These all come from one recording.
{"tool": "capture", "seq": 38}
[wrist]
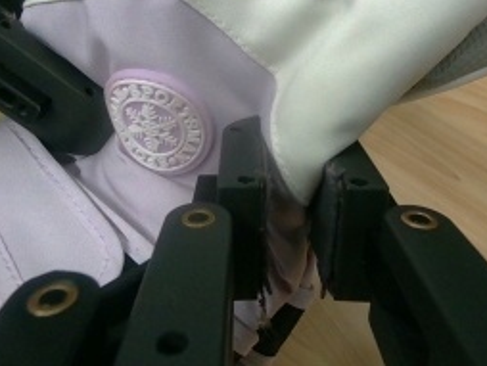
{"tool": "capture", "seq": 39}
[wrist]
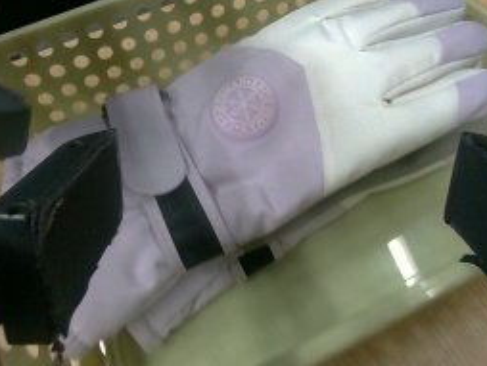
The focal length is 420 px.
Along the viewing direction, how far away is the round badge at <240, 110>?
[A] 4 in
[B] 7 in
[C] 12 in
[B] 7 in
